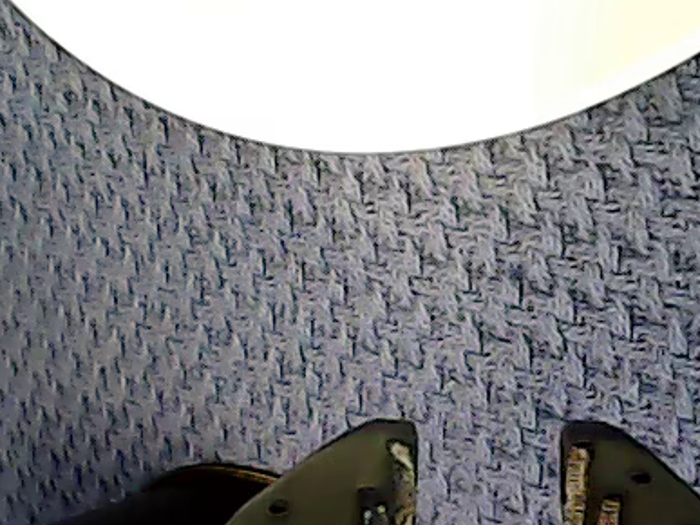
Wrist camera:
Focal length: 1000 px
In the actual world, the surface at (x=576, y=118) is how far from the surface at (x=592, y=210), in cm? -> 1.5cm.
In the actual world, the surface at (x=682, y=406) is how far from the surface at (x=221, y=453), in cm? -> 11.7cm.
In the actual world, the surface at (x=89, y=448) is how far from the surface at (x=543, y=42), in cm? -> 17.5cm.
